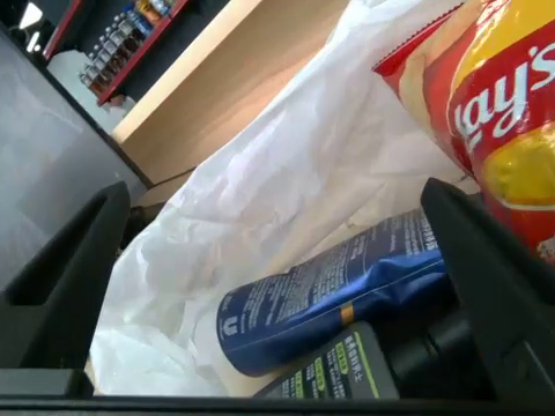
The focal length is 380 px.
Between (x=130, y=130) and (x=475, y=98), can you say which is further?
(x=130, y=130)

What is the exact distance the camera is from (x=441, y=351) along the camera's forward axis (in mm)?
133

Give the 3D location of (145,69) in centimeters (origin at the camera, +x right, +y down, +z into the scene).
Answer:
(-62.1, -64.7, 172.4)

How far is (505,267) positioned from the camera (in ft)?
0.286

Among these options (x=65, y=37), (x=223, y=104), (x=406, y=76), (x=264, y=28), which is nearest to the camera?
(x=406, y=76)

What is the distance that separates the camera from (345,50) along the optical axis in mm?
191

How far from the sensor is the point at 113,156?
424 mm

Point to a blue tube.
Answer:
(346,288)

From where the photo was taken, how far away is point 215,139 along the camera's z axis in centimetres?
50.9

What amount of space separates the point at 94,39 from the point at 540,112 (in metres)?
2.139

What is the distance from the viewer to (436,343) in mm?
133

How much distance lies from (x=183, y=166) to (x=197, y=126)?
0.256 feet

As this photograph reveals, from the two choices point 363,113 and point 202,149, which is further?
point 202,149

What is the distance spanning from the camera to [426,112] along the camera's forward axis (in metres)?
0.164

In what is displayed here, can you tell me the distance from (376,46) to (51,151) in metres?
0.395

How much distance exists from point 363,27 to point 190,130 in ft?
1.166

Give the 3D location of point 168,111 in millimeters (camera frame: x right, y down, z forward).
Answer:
(-127, -112, 429)

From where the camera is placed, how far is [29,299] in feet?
0.246
